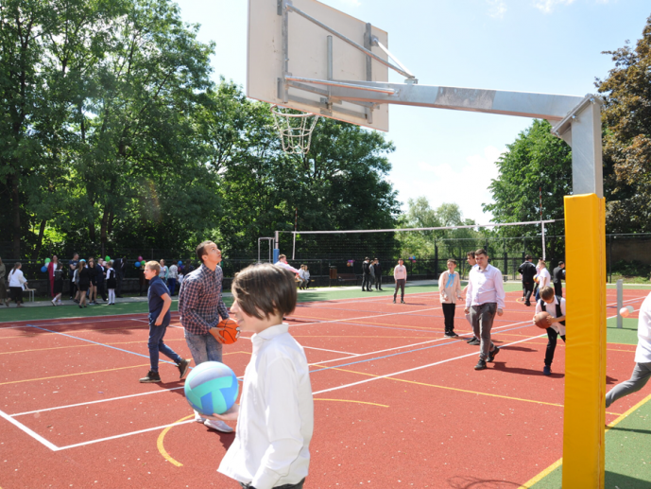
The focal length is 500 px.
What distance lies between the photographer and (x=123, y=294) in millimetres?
26003

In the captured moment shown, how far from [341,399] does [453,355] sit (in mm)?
3926

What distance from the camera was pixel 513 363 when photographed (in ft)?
29.8

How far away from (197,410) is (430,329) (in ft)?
35.1

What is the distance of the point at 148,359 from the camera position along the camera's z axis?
9568mm

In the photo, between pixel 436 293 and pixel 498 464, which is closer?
pixel 498 464

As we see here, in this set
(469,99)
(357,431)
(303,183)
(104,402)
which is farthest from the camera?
(303,183)

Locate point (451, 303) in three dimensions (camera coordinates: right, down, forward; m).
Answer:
(2.97, 1.38, 11.73)

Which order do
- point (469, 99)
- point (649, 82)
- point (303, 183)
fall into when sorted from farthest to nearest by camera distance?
point (303, 183), point (649, 82), point (469, 99)

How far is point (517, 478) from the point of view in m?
4.26

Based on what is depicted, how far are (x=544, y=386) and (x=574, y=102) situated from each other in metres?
4.90

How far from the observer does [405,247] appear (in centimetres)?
5266

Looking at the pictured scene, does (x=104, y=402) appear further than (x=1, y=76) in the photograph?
No

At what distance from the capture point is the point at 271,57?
19.7 ft

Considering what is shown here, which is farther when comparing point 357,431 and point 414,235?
point 414,235

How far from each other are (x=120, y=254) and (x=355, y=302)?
13.7 metres

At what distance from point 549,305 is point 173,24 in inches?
1180

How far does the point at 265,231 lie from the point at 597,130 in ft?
125

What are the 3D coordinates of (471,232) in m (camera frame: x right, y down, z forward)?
(22.61, -1.91, 77.14)

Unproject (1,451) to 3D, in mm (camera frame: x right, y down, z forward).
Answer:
(-3178, 2029, 4921)

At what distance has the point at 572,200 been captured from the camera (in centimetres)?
364

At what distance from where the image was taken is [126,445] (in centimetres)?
508

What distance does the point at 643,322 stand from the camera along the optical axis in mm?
4831
